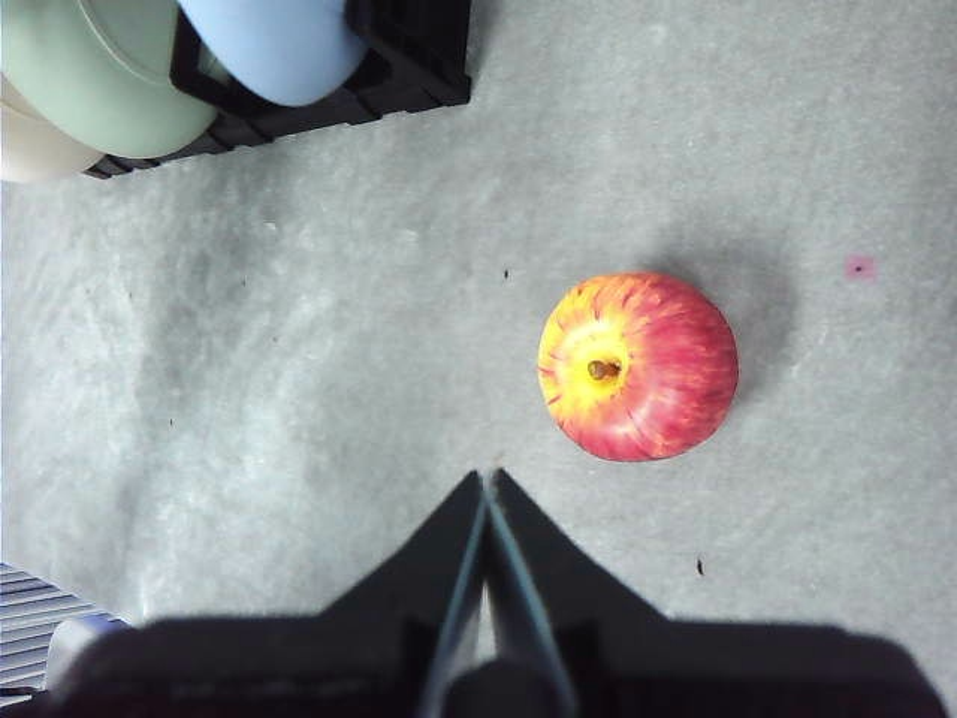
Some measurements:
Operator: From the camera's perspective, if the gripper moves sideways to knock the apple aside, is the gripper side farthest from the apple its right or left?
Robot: Left
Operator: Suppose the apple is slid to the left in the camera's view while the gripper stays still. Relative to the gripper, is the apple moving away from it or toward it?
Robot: Toward it
